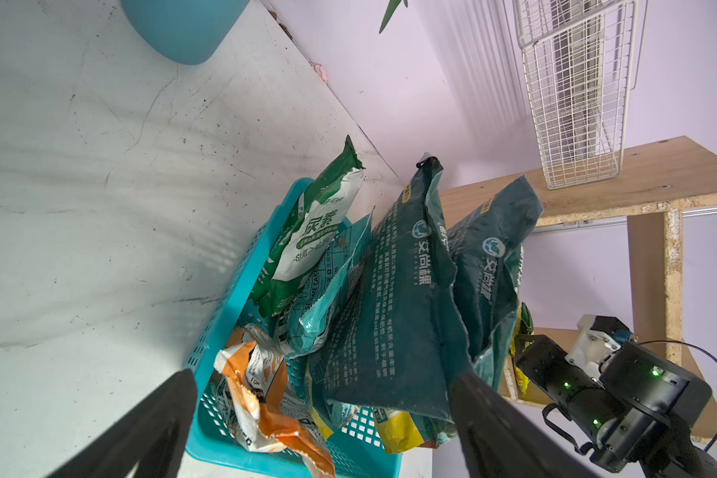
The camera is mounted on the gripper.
Query: Can you confirm the green fertilizer bag @ x=301, y=249 lies to the right of the end effector? True or false?
Result: false
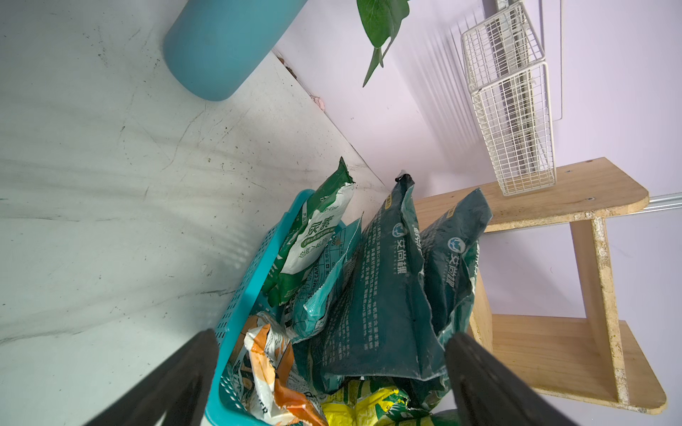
Query: Can you confirm the green fertilizer bag @ x=282, y=284 lies to the right of the end effector? True or false?
Result: false
